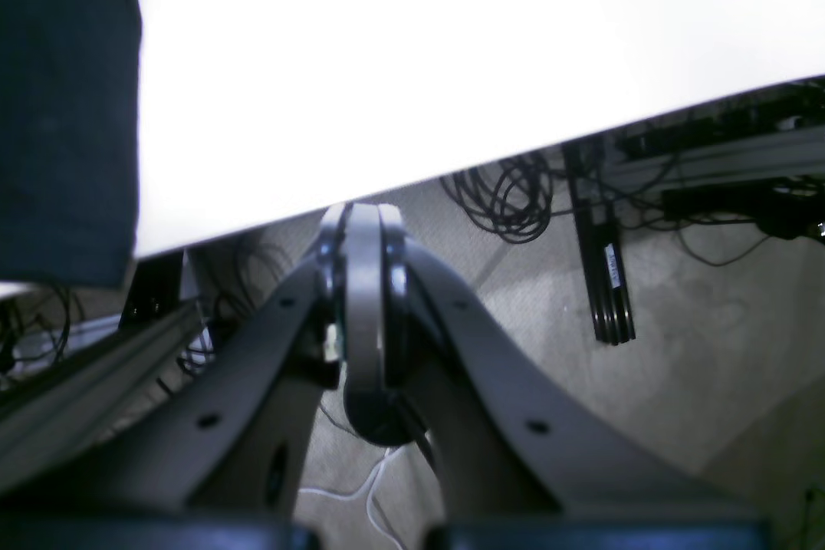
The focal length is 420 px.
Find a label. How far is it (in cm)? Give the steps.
Location: (609, 248)
Endpoints: (608, 245), (616, 288)
Size in the image = sqrt((616 - 608)^2 + (288 - 245)^2) = 44 px
Real size ≈ 10.5 cm
Depth = focal length * real size / size in the image = 420 * 10.5 / 44 = 100.2 cm
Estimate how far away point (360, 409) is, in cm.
88.8
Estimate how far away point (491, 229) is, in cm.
94.2
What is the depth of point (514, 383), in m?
0.062
